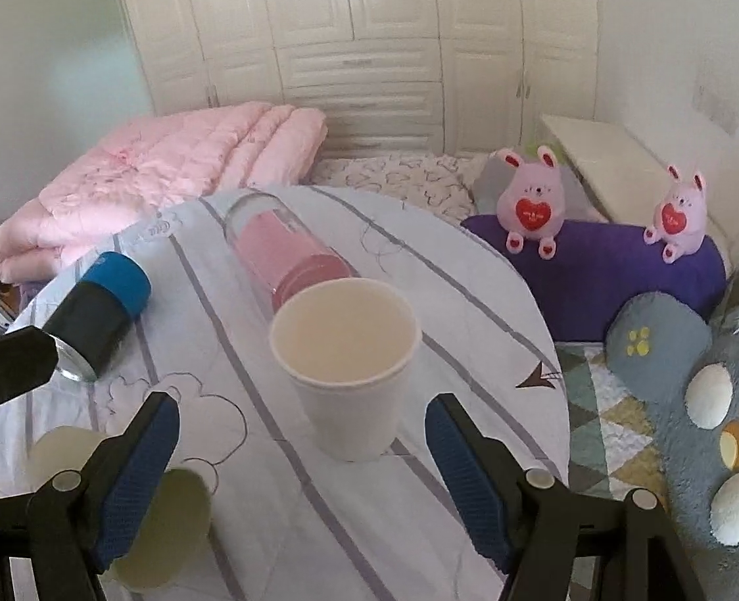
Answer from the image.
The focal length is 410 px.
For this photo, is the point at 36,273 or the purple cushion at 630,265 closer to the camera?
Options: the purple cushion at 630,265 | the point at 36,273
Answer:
the purple cushion at 630,265
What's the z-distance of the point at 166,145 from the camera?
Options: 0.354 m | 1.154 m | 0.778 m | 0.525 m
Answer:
1.154 m
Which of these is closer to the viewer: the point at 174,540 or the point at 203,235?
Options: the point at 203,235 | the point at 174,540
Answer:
the point at 174,540
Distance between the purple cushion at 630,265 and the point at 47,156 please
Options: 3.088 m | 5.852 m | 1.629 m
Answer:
3.088 m
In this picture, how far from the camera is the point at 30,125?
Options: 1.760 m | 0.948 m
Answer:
1.760 m
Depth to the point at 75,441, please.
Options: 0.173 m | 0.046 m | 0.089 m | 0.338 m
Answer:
0.173 m
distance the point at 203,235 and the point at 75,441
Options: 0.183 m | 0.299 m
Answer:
0.299 m
